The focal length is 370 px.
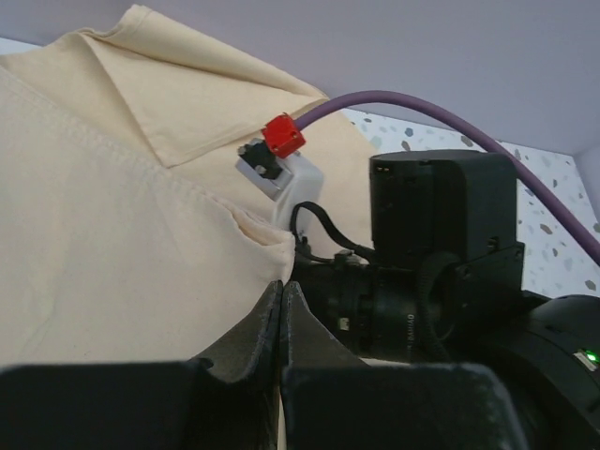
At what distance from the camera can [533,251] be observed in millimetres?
471

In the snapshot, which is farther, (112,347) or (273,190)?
(112,347)

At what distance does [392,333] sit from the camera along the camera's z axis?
0.619 feet

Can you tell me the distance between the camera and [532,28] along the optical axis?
360mm

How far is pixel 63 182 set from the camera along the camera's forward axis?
0.295m

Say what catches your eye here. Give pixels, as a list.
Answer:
- purple cable (450, 117)

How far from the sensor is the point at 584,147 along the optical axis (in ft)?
1.867

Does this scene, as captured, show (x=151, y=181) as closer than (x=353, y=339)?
No

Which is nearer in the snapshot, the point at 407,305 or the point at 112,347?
the point at 407,305

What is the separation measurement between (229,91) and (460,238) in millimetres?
300

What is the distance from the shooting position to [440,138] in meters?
0.491

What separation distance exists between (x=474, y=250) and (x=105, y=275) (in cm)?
26.1

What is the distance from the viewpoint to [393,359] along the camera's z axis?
19.4 cm

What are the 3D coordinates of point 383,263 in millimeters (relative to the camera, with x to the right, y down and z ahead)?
(41, 19, 195)

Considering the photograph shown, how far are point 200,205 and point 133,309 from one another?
0.315ft

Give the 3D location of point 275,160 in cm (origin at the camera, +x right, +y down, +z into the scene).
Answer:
(-1.9, -4.0, 21.9)

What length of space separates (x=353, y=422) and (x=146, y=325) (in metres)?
0.279

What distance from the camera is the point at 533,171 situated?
538 millimetres
